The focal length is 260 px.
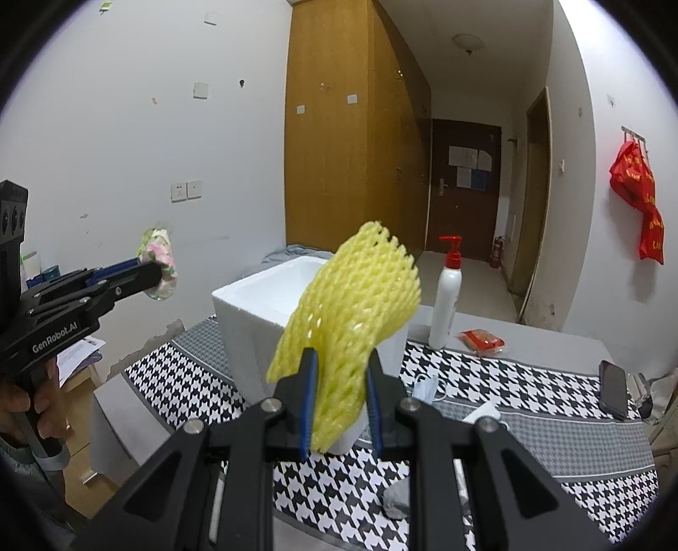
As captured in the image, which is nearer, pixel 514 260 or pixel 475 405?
pixel 475 405

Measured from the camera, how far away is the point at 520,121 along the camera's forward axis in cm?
204.8

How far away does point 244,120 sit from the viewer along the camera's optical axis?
1176mm

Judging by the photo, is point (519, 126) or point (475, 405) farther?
point (519, 126)

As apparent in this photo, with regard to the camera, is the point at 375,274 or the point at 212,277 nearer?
the point at 375,274

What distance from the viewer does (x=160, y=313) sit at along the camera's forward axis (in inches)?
40.36

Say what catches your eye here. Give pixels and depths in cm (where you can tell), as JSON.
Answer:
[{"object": "yellow foam net", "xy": [352, 314]}, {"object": "worktop", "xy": [530, 384], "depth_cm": 32.7}]

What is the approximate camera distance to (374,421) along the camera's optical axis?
0.250ft

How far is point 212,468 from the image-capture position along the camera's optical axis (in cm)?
6.0

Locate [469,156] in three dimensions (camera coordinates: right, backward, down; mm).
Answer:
(1860, -3042, -1899)

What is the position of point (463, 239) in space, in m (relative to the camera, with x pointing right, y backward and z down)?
(1.861, -3.538, -0.732)

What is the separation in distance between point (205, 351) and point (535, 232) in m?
2.913

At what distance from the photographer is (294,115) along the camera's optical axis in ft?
4.645

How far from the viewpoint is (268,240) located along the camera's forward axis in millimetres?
1644

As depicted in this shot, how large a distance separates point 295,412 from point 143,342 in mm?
1279

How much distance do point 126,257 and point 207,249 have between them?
46.2 centimetres

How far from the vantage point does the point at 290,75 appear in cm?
129.9

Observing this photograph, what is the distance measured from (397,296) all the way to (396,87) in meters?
2.191
